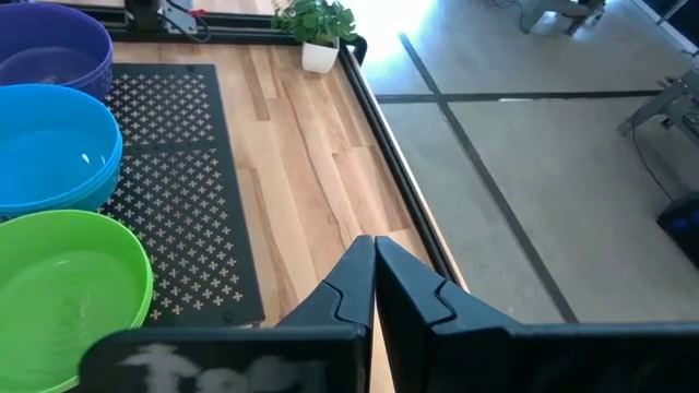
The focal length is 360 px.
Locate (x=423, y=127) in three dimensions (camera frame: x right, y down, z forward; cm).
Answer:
(42.4, -38.9, 204.0)

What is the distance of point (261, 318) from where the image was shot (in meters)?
0.302

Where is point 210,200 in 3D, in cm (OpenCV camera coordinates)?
(-13.5, 0.5, 34.6)

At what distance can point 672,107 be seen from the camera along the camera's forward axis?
2.429 metres

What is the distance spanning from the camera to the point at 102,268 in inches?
10.55

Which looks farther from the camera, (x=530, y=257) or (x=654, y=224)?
(x=654, y=224)

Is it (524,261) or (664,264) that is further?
(664,264)

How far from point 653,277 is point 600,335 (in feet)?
8.158

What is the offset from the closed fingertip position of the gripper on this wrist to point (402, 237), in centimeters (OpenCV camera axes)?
(7.4, 4.8, 45.8)

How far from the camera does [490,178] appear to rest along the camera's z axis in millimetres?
1960

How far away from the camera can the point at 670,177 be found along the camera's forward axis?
7.992ft

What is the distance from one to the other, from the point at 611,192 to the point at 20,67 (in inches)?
105.39

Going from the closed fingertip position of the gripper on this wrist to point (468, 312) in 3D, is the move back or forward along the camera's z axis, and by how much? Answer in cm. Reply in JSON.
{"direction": "back", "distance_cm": 4.7}

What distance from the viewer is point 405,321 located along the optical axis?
0.241ft

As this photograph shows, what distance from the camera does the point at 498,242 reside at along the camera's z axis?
172.4 cm

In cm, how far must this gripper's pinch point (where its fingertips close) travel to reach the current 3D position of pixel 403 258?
2.1

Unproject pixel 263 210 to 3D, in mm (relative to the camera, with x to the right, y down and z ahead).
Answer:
(-126, 22, 527)

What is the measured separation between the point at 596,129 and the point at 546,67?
654 mm

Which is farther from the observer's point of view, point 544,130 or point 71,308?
point 544,130

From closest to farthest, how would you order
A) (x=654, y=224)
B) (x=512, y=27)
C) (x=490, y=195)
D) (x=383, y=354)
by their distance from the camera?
(x=383, y=354)
(x=490, y=195)
(x=654, y=224)
(x=512, y=27)

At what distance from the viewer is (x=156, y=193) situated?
0.335 metres

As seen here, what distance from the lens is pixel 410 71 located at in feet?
7.567

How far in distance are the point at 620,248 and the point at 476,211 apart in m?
0.887

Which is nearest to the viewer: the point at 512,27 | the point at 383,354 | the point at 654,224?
the point at 383,354

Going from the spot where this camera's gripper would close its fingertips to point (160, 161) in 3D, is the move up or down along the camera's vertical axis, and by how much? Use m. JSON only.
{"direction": "up", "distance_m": 0.053}

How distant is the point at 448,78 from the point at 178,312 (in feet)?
7.909

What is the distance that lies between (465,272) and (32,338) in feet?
5.062
